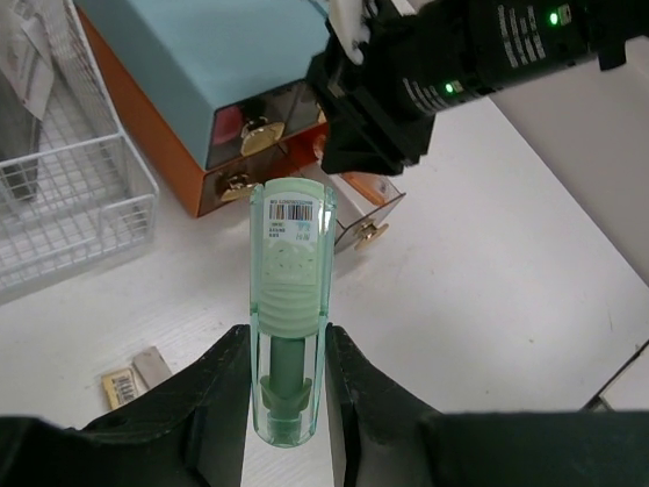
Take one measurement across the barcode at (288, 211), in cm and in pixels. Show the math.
Physical size ≈ 1.2 cm
Endpoints: (271, 211), (311, 211)
Size in the image = 311 - 271 = 40 px
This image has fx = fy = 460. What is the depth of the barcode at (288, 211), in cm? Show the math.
Depth = focal length × physical size / size in the image = 460 × 1.2 / 40 = 13.8 cm
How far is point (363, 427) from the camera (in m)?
0.067
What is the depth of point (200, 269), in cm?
41.5
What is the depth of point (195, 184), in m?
0.389
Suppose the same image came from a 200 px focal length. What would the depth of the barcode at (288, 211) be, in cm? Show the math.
Depth = focal length × physical size / size in the image = 200 × 1.2 / 40 = 6.0 cm
